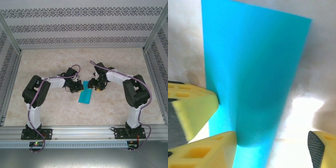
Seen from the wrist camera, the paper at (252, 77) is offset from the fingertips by 0.016 m left.
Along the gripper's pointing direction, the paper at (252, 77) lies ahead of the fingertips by 0.028 m.
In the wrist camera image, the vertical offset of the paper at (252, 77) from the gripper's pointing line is 0.033 m up.
